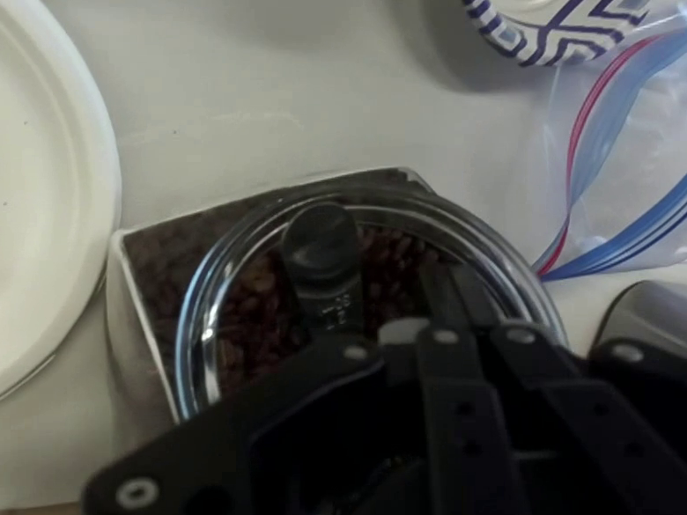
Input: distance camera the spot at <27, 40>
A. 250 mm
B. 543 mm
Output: A
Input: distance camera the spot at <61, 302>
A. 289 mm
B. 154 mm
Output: A
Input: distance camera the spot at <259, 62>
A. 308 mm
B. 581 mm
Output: A
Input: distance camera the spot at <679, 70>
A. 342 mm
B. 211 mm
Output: A
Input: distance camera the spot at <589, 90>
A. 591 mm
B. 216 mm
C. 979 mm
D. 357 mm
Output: D
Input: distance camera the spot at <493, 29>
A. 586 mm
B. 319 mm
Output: B
